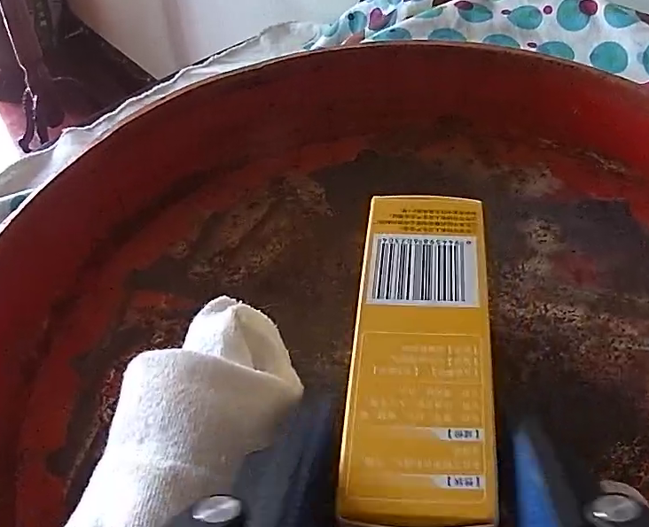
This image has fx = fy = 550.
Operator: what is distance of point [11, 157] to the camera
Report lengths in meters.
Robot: 1.42 meters
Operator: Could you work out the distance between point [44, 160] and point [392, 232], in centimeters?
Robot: 52 centimeters
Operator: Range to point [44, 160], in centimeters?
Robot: 53 centimeters
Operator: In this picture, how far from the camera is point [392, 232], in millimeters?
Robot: 135 millimeters
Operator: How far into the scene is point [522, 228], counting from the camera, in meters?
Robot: 0.20 meters
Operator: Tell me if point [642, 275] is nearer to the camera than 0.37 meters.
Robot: yes
